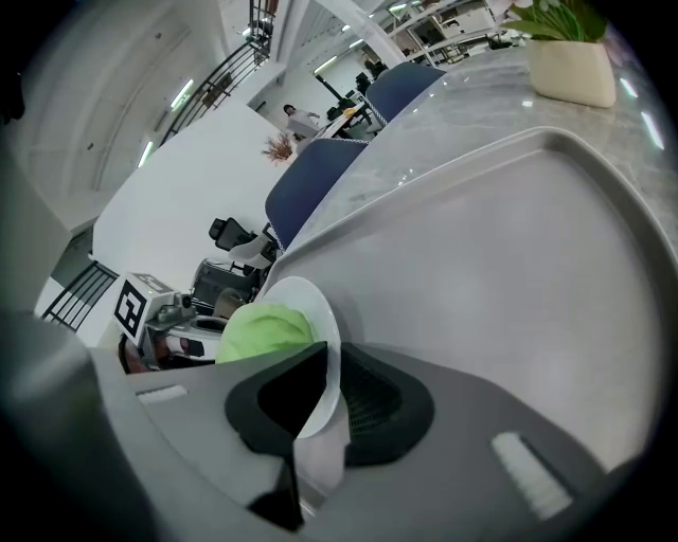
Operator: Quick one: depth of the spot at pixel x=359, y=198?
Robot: 23.3 cm
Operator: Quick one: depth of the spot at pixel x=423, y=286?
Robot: 10.2 cm
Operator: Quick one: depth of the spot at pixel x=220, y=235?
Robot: 212.8 cm
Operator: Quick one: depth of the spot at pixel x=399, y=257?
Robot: 12.6 cm
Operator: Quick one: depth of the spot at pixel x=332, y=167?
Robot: 40.6 cm
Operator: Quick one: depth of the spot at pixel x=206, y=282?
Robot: 210.0 cm
